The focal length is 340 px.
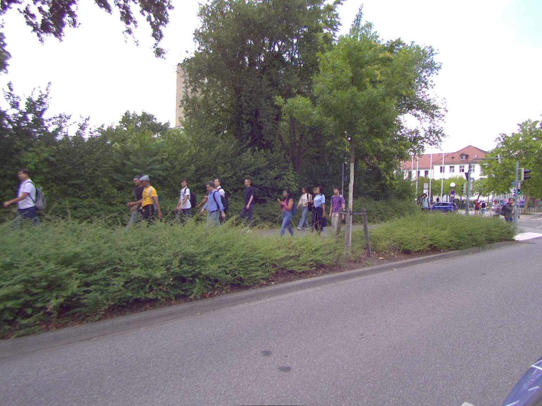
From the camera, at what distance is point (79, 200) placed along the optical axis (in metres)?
9.73

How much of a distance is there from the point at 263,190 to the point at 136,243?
10.2m

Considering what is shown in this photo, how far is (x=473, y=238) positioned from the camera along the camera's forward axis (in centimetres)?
1077

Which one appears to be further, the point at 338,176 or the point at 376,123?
the point at 338,176

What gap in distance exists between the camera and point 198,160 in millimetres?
12882

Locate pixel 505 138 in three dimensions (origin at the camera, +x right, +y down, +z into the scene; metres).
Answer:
(31.88, -8.42, 45.49)

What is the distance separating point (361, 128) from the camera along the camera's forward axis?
25.0 feet

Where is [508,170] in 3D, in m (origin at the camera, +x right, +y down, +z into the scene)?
(29.99, -3.94, 42.28)

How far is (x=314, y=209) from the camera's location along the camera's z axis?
11361 mm

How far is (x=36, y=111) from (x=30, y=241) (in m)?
7.76

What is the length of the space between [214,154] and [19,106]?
6.26 metres

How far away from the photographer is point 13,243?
3642 mm

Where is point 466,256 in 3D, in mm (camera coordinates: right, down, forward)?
(5274, 1400, 9077)

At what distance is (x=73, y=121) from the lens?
10.9 metres

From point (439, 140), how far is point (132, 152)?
28.6 m

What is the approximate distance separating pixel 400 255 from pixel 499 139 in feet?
149

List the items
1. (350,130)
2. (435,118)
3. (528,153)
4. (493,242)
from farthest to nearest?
(528,153) → (435,118) → (493,242) → (350,130)

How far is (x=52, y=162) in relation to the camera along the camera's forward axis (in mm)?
9820

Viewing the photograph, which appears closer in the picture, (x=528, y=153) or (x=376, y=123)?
(x=376, y=123)

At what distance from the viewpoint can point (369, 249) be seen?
26.0 ft

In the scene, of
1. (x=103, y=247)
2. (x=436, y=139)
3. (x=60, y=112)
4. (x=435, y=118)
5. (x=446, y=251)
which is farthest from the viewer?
(x=436, y=139)

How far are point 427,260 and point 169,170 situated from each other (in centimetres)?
868

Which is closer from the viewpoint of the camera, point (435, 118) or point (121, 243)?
point (121, 243)
